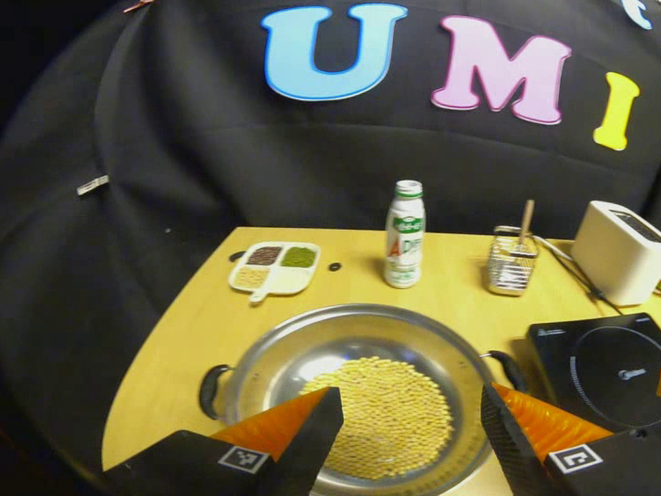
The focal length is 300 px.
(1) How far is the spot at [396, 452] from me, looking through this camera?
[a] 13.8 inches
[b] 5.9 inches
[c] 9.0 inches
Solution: c
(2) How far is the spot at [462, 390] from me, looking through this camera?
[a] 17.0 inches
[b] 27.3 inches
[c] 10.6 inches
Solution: c
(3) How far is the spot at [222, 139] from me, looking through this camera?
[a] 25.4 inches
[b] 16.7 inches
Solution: a
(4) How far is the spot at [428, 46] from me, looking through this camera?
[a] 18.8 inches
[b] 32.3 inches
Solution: a
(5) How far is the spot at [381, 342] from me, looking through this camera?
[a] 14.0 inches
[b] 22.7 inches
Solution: a
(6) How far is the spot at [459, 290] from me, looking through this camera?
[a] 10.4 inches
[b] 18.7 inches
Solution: b
